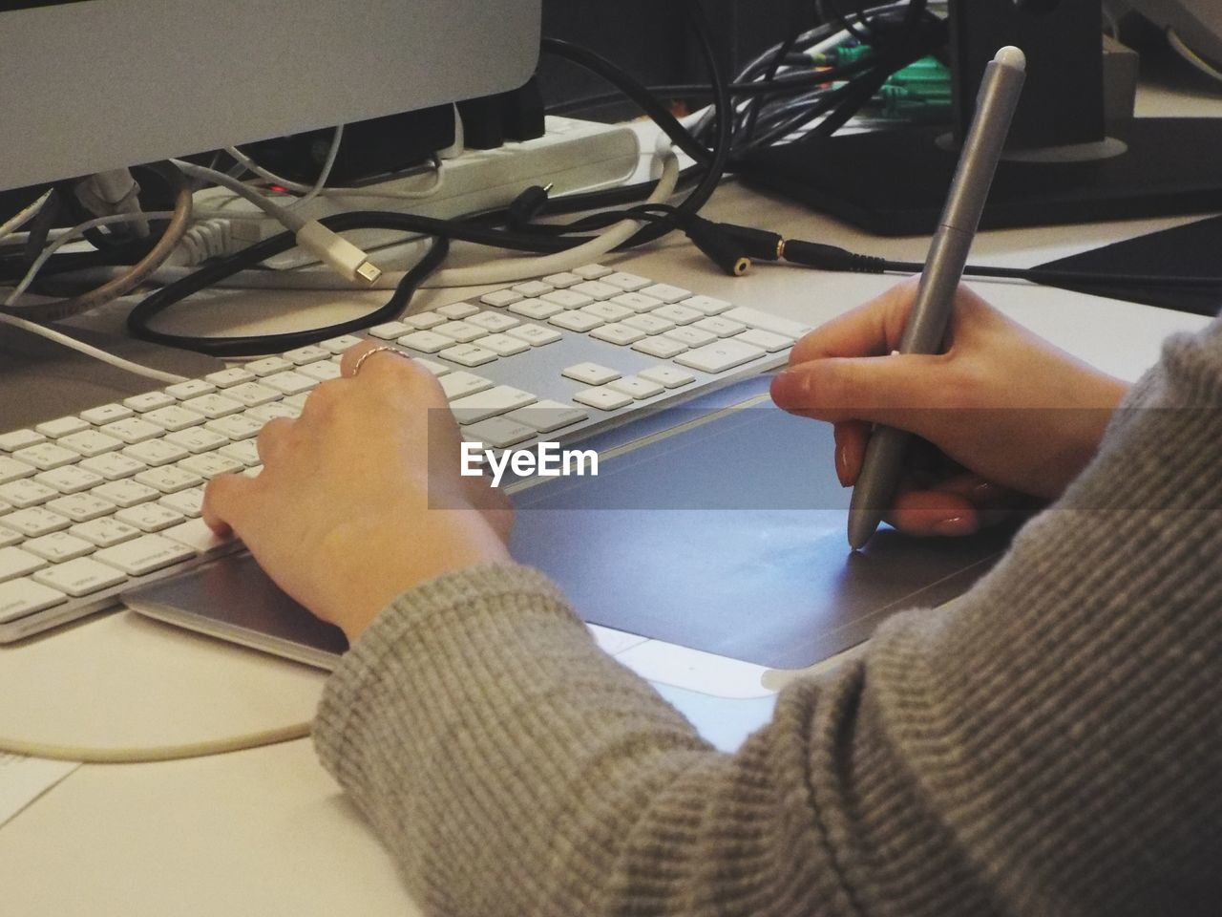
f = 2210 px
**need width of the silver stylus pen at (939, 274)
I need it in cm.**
1.1 cm

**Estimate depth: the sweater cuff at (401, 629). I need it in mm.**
584 mm

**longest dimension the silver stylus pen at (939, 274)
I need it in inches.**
6.4 in

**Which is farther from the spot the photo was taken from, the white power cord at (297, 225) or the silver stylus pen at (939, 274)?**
the white power cord

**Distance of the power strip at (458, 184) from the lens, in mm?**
991 mm

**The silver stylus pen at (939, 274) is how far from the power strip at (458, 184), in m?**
0.355 m

